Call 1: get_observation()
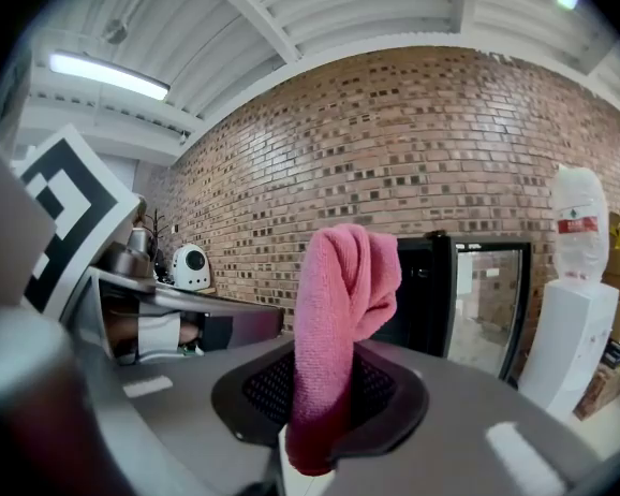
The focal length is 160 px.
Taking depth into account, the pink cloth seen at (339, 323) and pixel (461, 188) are 0.925 metres apart.
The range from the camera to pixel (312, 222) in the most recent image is 0.934 metres.
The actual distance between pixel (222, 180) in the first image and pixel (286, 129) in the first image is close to 0.732 metres.
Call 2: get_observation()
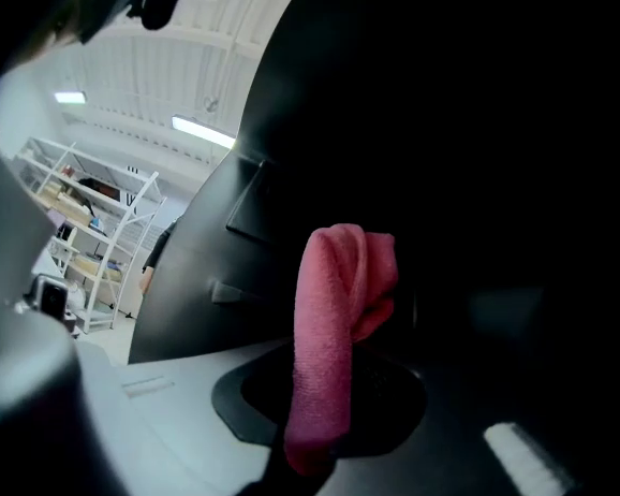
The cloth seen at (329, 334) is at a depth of 0.068 metres.
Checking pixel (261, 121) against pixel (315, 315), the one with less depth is pixel (315, 315).
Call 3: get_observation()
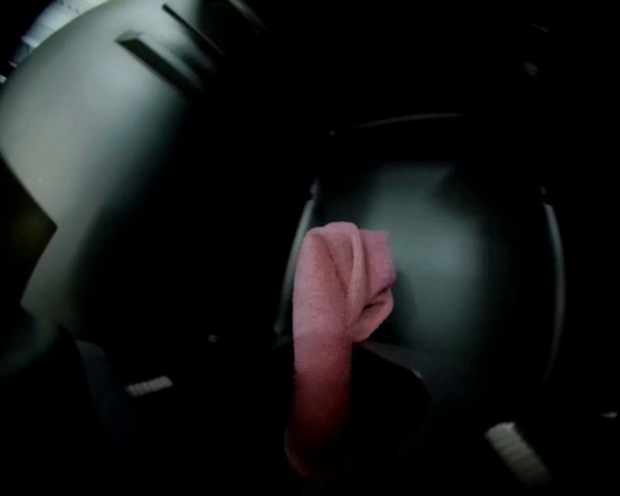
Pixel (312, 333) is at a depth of 0.069 metres.
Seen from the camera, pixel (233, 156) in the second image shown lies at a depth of 0.163 metres.
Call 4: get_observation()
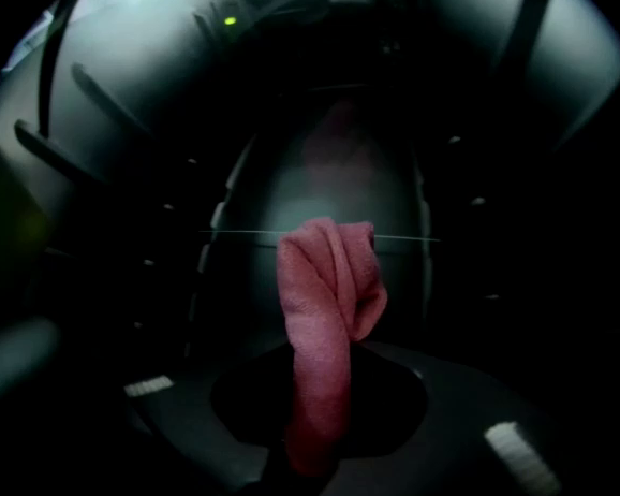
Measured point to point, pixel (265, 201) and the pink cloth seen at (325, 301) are 0.176 metres apart.
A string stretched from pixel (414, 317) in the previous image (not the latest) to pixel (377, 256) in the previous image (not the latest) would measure 0.071 metres.
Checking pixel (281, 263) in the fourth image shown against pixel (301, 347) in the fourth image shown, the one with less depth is pixel (301, 347) in the fourth image shown.
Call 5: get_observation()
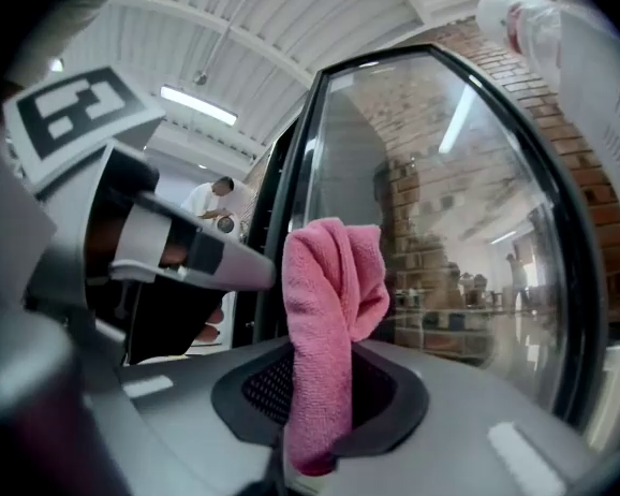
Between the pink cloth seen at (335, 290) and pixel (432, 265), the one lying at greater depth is pixel (432, 265).
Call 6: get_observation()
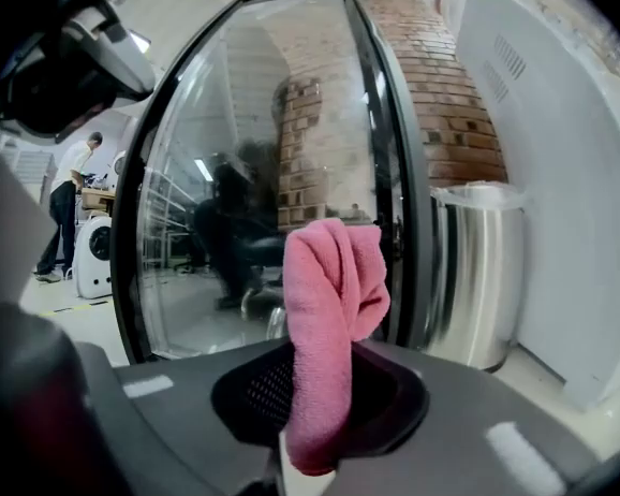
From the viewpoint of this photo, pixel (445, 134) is 0.359 metres away.
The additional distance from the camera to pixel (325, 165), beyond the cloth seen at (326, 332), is 0.437 metres.
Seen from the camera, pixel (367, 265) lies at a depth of 0.088 metres.
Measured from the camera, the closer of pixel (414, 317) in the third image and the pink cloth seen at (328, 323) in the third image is the pink cloth seen at (328, 323) in the third image.
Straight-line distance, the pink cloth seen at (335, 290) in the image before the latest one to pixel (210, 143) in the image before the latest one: 3.678 metres.
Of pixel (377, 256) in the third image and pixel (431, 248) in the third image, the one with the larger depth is pixel (431, 248) in the third image.
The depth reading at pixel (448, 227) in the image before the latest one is 0.388 metres.
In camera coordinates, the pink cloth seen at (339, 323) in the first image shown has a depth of 0.073 metres.
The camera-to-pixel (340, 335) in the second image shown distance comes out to 0.070 metres.
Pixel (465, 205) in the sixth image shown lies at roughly 0.169 metres from the camera.
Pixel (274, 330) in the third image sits 0.167 metres from the camera.
